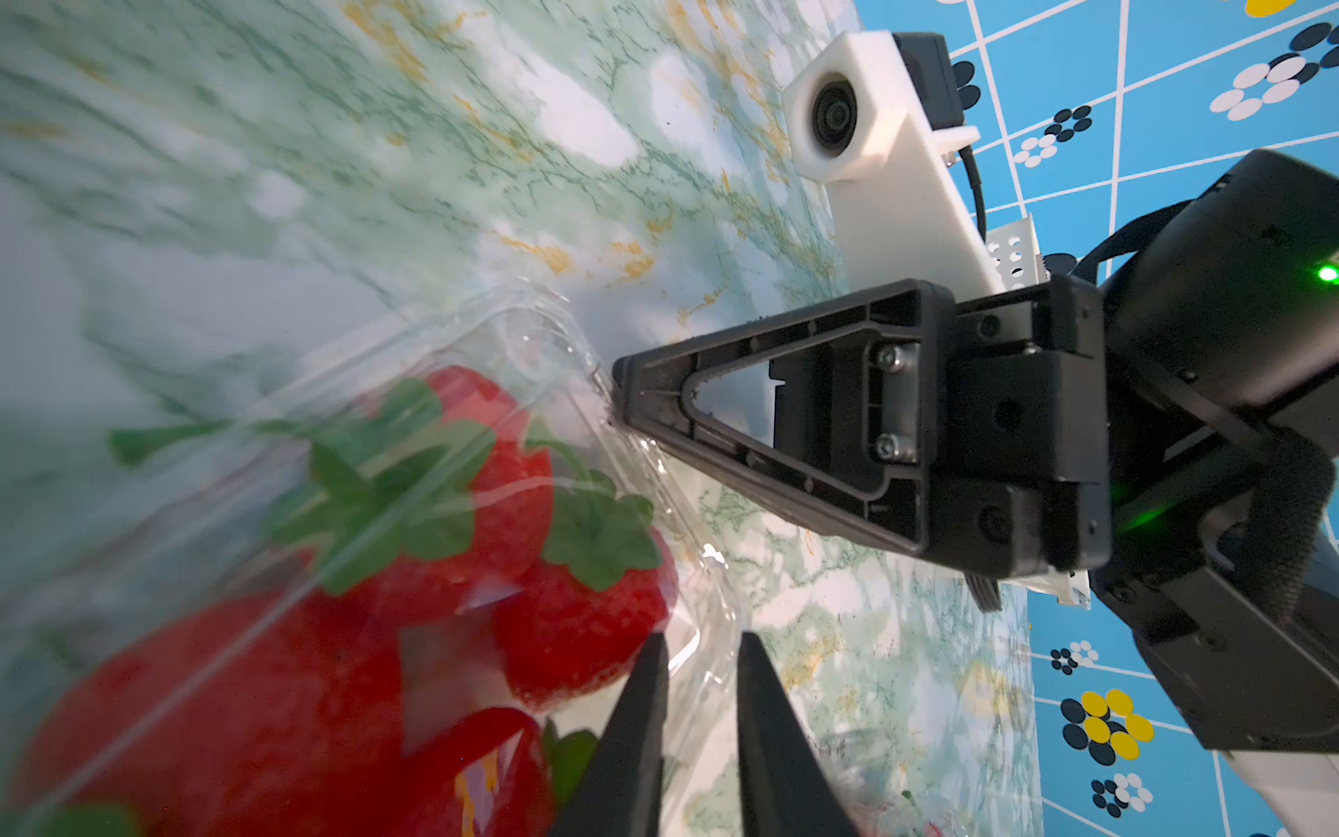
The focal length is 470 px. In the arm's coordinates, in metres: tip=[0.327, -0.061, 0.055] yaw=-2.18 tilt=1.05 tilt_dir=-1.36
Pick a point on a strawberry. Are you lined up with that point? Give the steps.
Strawberry: at (323, 736)
Where the gripper would land if lowered vertically: (557, 622)
Offset right in the picture ~ -0.054 m
Offset up in the picture ~ -0.003 m
Picture right, in the arm's axes = (cos(yaw), sin(yaw)) = (cos(-2.18), sin(-2.18)) = (-0.572, -0.820)
Picture up, in the arm's axes = (-sin(yaw), cos(yaw)) = (0.820, -0.572)
Move = offset right * picture right + offset up * picture up = -0.054 * (-0.572, -0.820) + (-0.003) * (0.820, -0.572) = (0.028, 0.046) m
Goal = tip + move = (0.327, -0.061) + (0.028, 0.046) = (0.355, -0.015) m
Length of the move = sqrt(0.028**2 + 0.046**2) = 0.054 m
Lined up (within 0.02 m)? 0.054 >= 0.02, so no
